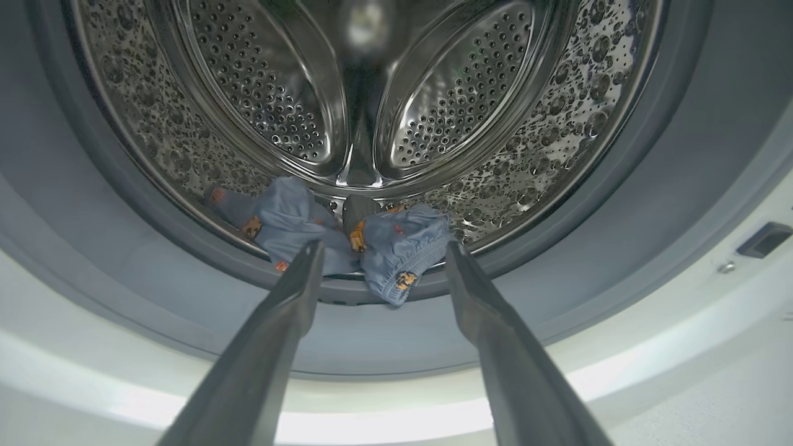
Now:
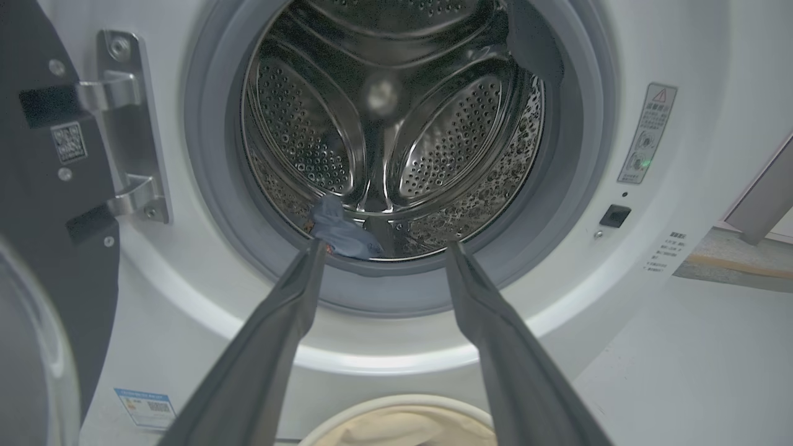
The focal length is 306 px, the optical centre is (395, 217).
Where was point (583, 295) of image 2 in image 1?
[659, 350]
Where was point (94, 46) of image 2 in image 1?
out of view
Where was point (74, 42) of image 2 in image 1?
out of view
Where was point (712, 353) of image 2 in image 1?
hidden
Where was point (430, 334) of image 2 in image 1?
[422, 385]
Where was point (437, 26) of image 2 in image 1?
out of view
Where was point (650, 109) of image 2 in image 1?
out of view
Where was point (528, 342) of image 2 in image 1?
on the gripper
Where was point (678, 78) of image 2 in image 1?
out of view
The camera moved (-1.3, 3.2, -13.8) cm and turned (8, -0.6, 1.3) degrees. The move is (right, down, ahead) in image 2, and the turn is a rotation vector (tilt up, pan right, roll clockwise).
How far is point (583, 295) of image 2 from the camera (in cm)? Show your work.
In image 1: (659, 350)
Lens distortion: too large to triangulate
Depth by eye ≈ 33.1 cm
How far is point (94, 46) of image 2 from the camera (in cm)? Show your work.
In image 1: out of view, so can't triangulate
Depth by eye ≈ 18.1 cm
